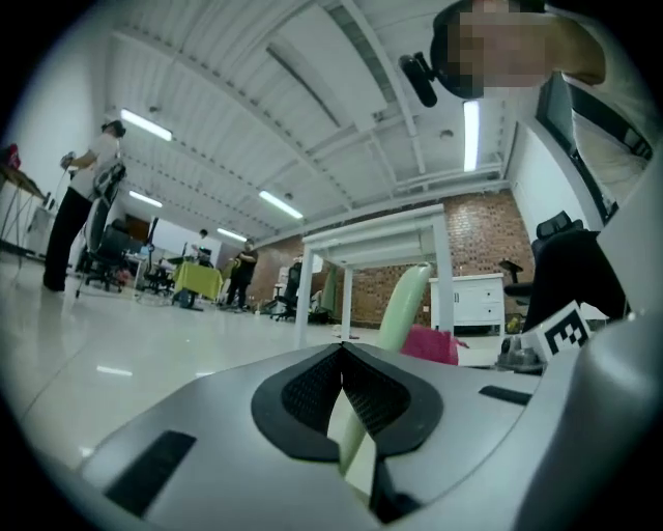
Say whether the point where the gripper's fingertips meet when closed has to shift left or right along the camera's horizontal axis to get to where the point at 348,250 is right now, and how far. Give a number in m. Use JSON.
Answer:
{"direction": "right", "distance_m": 0.055}

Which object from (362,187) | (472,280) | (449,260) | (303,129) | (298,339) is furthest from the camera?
(362,187)

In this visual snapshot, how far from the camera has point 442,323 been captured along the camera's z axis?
488mm

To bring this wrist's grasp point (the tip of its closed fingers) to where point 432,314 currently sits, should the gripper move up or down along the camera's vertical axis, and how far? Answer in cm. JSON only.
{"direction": "down", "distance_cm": 61.7}

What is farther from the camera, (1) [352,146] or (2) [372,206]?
(2) [372,206]

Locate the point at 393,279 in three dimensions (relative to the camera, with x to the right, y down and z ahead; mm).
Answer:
(1015, 246, 2749)

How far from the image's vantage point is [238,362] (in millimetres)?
677

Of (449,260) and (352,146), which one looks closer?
(449,260)

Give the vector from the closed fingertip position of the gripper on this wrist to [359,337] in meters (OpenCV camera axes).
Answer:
(0.273, 0.831, 1.714)

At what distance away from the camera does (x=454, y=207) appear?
2410mm

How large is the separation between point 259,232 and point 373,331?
5.305m

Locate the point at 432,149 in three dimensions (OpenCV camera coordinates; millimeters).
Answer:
(1599, -1954, 2034)

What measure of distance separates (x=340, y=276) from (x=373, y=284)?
74.5 cm

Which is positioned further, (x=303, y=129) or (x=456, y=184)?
(x=456, y=184)

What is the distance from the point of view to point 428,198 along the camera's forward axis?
2.708 m

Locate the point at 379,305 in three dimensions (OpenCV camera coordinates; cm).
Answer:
(77.2, 71.8, 275.1)

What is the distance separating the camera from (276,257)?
4902 mm

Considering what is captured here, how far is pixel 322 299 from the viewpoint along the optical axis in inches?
107.97

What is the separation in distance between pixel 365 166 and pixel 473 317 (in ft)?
9.903

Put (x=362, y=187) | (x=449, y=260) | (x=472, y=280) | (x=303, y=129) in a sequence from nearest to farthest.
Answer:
(x=449, y=260) < (x=472, y=280) < (x=303, y=129) < (x=362, y=187)

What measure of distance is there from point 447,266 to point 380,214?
303.9 cm

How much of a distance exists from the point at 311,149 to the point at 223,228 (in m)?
4.519

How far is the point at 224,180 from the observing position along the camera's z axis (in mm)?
2872

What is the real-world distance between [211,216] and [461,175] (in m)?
6.872

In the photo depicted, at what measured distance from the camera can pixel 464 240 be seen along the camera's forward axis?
2206 millimetres

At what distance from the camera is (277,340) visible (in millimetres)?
1271

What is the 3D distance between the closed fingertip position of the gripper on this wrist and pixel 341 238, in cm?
76.1
